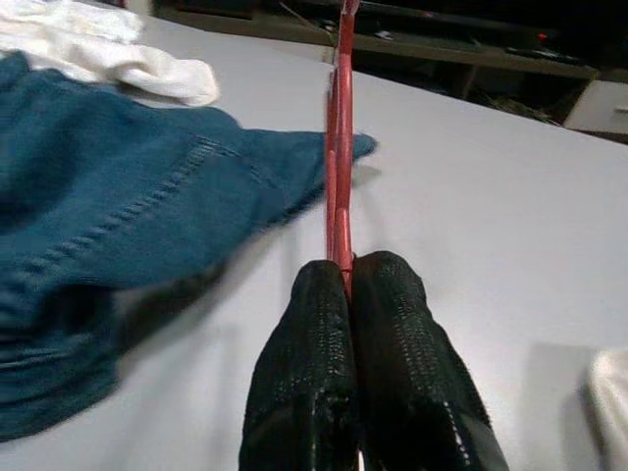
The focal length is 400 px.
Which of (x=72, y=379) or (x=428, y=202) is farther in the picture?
(x=428, y=202)

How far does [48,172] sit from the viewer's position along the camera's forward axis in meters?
0.217

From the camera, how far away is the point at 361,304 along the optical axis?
0.257 feet

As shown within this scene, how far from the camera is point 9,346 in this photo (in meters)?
0.148

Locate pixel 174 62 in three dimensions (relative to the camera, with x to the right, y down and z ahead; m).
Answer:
(-0.170, -0.205, 0.467)

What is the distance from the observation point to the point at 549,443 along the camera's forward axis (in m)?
0.185

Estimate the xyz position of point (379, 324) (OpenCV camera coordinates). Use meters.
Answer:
(0.011, 0.016, 0.070)

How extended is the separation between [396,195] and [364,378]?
295mm

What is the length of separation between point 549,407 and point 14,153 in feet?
1.033

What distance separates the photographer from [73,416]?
0.537 ft

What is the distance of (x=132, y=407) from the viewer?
6.66 inches

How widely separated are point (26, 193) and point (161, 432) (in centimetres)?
13.9

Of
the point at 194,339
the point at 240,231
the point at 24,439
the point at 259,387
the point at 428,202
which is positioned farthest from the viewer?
the point at 428,202

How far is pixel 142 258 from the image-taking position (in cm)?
18.0

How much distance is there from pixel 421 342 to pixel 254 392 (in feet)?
0.093

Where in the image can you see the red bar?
(341, 147)

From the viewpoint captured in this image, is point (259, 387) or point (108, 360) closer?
point (259, 387)

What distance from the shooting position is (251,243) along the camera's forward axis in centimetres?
26.5
